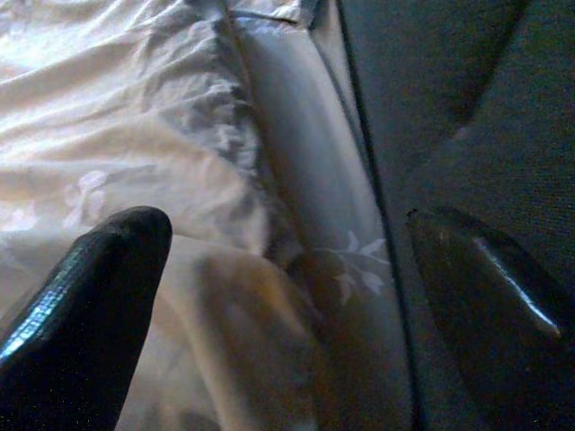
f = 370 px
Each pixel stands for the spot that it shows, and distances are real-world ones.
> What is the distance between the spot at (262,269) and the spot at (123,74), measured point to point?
246 mm
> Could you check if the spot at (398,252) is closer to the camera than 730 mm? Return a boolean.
true
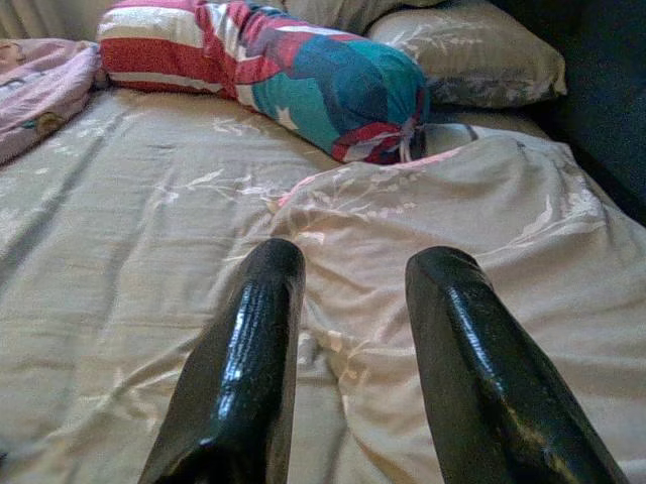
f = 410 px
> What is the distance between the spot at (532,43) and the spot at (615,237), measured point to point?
564 mm
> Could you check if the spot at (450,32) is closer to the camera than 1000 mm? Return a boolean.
true
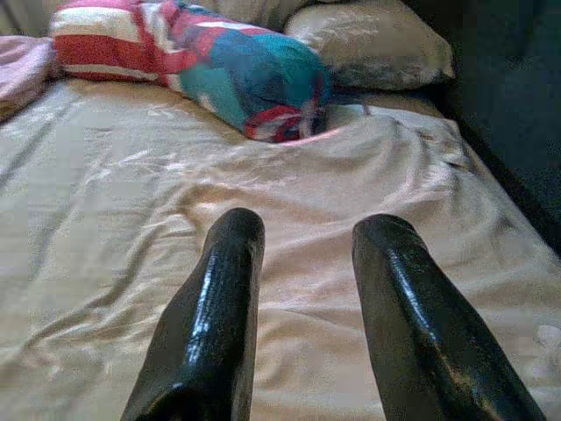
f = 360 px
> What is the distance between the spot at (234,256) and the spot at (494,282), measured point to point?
333 mm
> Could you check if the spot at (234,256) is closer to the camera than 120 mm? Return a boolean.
true
